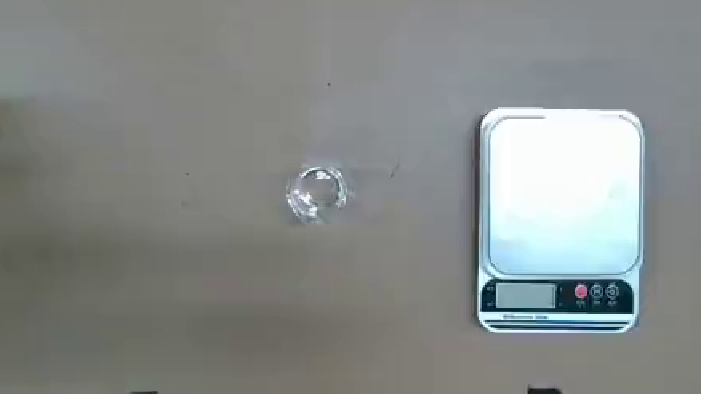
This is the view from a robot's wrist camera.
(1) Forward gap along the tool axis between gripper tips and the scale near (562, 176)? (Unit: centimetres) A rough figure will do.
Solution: Ignoring sideways offset, the scale near (562, 176) is ahead of the fingertips along the gripper's pointing direction by 39 cm.
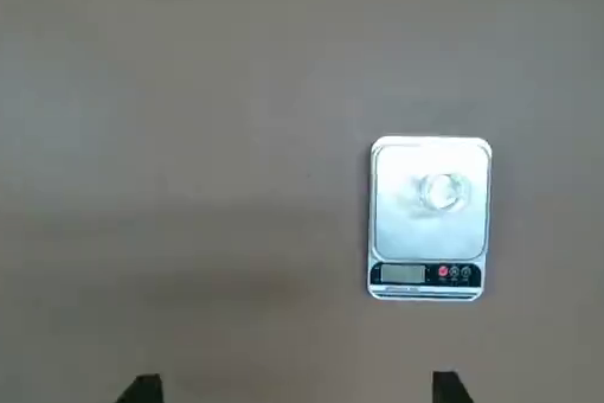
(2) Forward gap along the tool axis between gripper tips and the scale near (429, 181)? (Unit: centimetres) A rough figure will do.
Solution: Ignoring sideways offset, the scale near (429, 181) is ahead of the fingertips along the gripper's pointing direction by 40 cm.
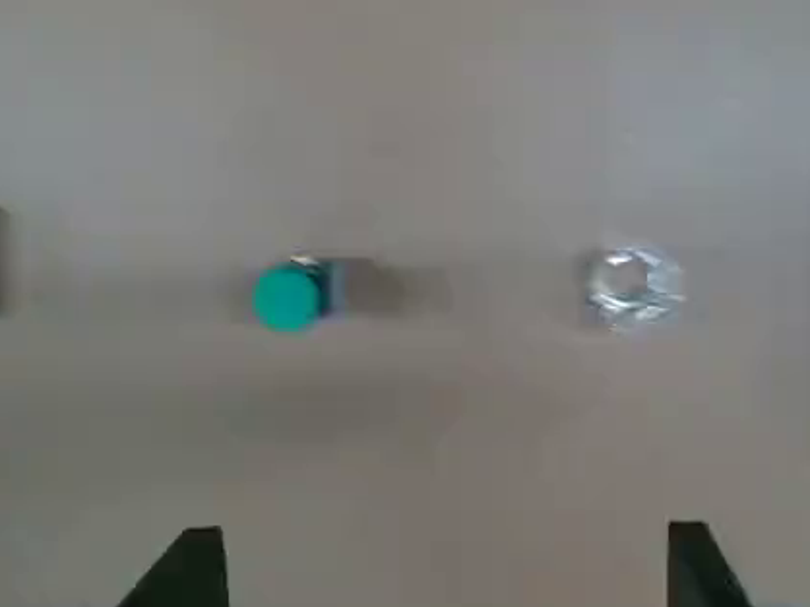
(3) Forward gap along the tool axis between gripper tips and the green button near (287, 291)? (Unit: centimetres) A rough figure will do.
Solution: Ignoring sideways offset, the green button near (287, 291) is ahead of the fingertips along the gripper's pointing direction by 29 cm.
